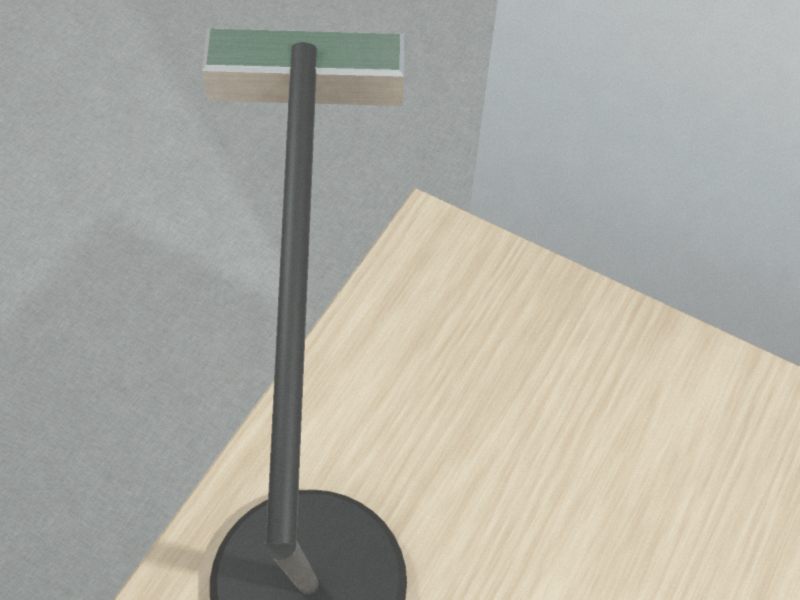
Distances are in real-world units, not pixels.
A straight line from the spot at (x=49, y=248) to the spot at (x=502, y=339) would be 1.351 metres long.
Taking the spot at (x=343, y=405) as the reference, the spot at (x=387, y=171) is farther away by 1.317 metres.
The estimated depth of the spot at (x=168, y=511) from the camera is 1.677 metres.
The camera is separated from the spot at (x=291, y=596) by 0.641 metres.
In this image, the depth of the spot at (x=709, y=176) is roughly 0.867 metres.
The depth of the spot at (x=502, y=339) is 0.760 metres.
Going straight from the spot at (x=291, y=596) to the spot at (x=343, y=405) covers 0.135 metres.
